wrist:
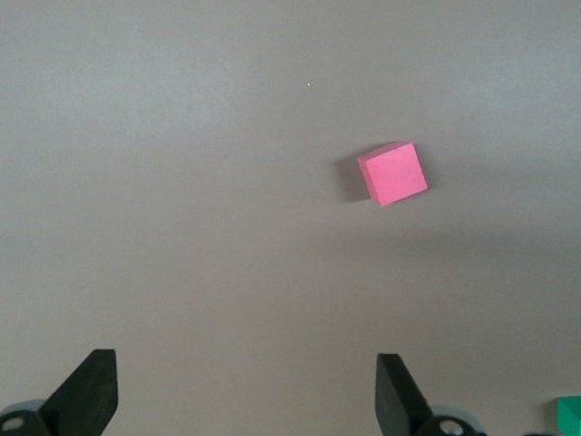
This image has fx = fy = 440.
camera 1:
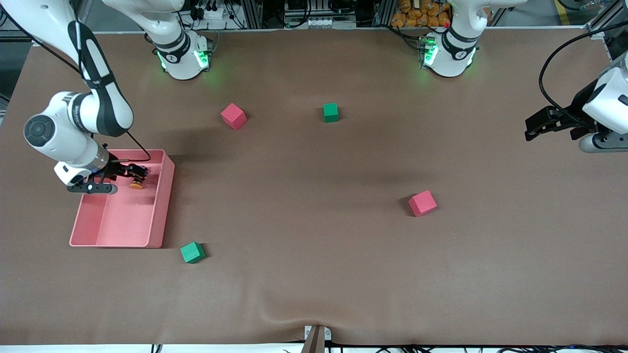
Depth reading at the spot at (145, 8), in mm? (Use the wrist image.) 540
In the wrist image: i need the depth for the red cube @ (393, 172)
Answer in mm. 528
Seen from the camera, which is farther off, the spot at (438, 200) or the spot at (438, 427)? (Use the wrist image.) spot at (438, 200)
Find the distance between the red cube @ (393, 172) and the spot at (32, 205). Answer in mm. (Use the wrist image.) 484
